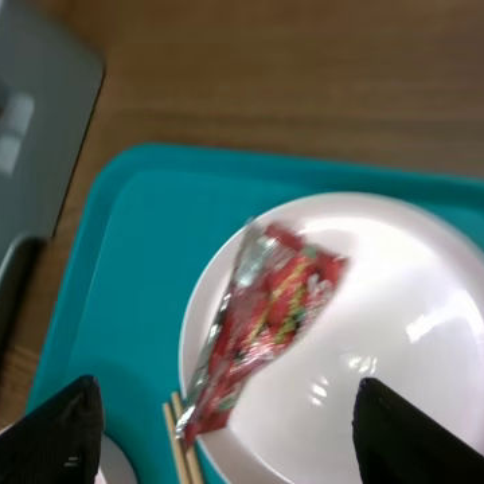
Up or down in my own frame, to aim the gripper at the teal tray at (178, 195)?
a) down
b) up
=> a) down
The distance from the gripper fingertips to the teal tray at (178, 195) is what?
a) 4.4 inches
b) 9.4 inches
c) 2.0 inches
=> b) 9.4 inches
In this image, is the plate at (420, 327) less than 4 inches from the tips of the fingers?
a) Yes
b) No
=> b) No
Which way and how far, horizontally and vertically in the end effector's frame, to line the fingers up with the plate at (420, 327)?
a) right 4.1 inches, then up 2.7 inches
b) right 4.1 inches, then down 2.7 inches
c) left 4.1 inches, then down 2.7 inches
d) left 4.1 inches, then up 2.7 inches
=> b) right 4.1 inches, then down 2.7 inches
